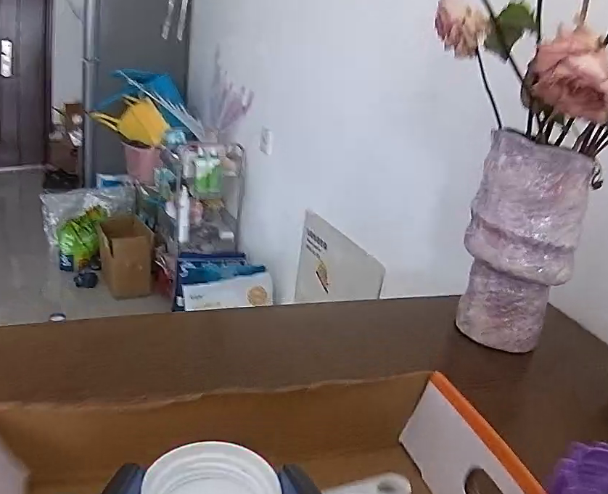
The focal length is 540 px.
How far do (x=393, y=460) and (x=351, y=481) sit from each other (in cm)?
4.6

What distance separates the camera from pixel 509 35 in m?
0.428

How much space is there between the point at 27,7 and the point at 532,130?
436.8 cm

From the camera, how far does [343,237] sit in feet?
4.576

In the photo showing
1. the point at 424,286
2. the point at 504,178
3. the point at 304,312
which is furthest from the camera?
the point at 424,286

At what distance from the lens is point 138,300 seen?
218.6 cm

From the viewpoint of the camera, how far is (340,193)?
1433mm

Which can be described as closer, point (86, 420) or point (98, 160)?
point (86, 420)

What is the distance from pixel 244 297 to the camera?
1.757 metres

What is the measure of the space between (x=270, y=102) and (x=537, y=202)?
143.0 centimetres

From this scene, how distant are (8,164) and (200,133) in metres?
2.727

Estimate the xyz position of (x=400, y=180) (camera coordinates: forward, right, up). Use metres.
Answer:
(1.205, 0.217, 0.151)

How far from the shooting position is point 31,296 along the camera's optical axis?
6.893 ft

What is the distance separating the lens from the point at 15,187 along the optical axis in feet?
11.753

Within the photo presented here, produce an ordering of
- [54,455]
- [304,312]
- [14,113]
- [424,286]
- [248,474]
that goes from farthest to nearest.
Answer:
[14,113] → [424,286] → [304,312] → [54,455] → [248,474]

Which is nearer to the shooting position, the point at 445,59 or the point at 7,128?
the point at 445,59

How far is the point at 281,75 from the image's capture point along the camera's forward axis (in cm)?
175.1

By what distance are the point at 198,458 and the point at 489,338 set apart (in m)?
0.521

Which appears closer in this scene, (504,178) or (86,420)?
(86,420)

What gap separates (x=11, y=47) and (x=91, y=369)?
14.078ft

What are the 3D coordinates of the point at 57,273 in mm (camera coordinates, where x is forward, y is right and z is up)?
(2337, -1136, -100)

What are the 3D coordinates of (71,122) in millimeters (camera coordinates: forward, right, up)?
(3683, -1663, 971)

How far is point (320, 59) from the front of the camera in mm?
1504
